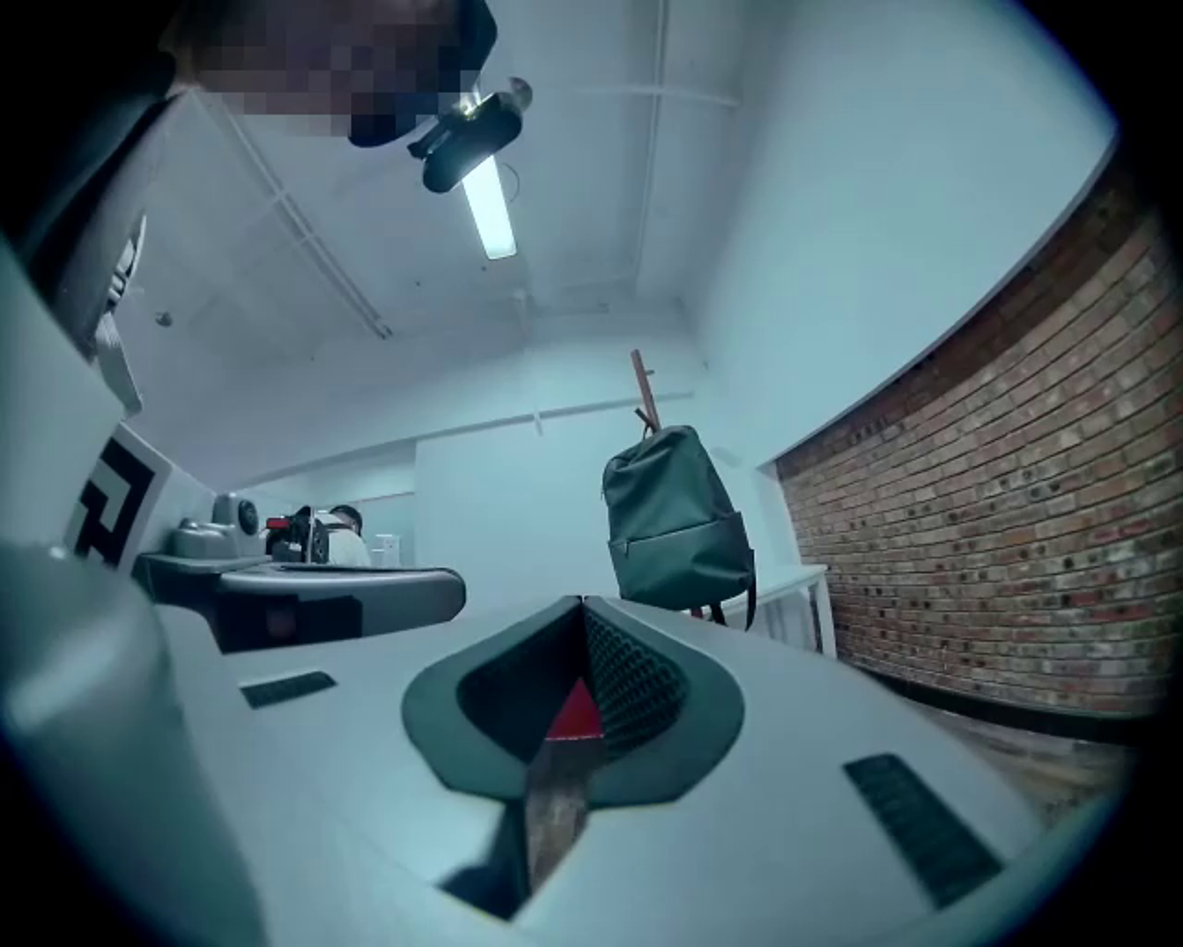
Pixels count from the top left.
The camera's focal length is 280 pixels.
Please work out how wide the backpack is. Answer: 29.3 cm.
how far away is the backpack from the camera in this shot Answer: 57.6 cm.
